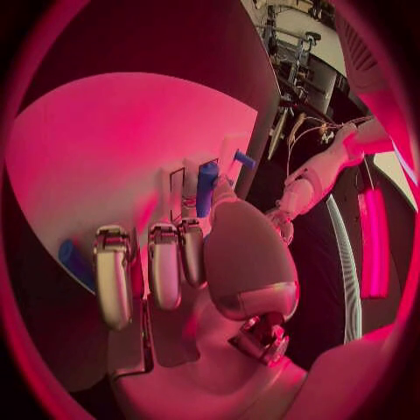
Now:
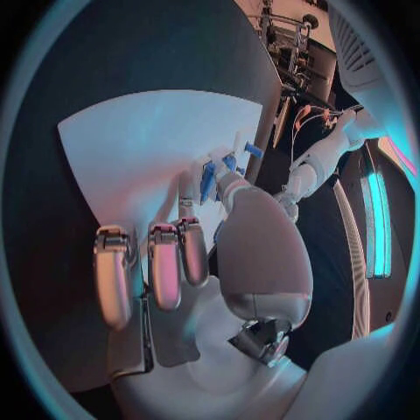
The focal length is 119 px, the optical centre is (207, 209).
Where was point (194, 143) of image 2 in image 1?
[160, 146]
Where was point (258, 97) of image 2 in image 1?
[254, 101]
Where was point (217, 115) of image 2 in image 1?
[195, 111]
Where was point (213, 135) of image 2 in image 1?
[188, 136]
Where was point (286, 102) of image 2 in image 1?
[283, 115]
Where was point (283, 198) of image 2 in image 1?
[277, 215]
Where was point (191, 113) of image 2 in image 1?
[153, 105]
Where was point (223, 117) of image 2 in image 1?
[204, 116]
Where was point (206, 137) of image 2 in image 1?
[178, 139]
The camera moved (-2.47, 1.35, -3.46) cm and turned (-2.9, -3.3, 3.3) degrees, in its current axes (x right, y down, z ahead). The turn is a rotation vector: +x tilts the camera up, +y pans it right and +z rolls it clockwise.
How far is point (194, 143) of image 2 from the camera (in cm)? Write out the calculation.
In image 1: (160, 146)
Lens distortion: too large to triangulate
Depth ≈ 13.1 cm
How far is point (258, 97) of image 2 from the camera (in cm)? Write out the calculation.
In image 1: (254, 101)
Lens distortion: too large to triangulate
Depth ≈ 23.0 cm
